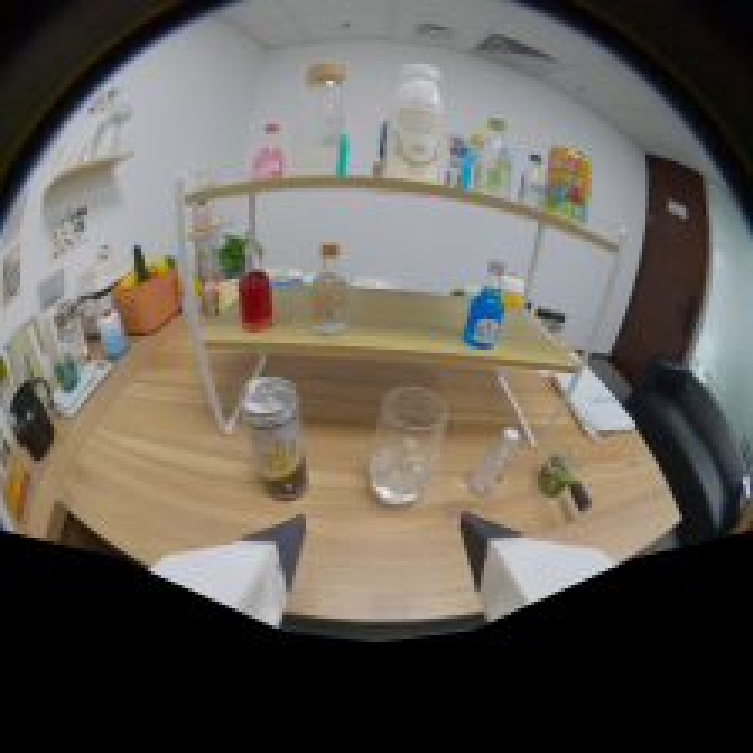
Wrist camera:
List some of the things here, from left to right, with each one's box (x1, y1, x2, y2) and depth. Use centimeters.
- two-tier wooden shelf: [175, 175, 625, 434], 34.7 cm
- clear glass bottle: [195, 202, 212, 232], 112.6 cm
- red liquid bottle: [239, 242, 272, 329], 28.5 cm
- silver beverage can: [242, 376, 309, 501], 23.9 cm
- pink bottle: [252, 124, 286, 178], 28.0 cm
- clear glass bottle: [309, 245, 346, 336], 28.4 cm
- clear drinking glass: [370, 387, 447, 504], 26.3 cm
- blue liquid bottle: [464, 262, 504, 350], 29.8 cm
- white bottle: [471, 427, 518, 498], 32.0 cm
- clear glass bottle: [474, 118, 504, 195], 20.8 cm
- white bottle: [518, 155, 545, 208], 28.4 cm
- green jigger: [538, 454, 592, 511], 31.5 cm
- yellow snack bag: [545, 145, 592, 225], 19.3 cm

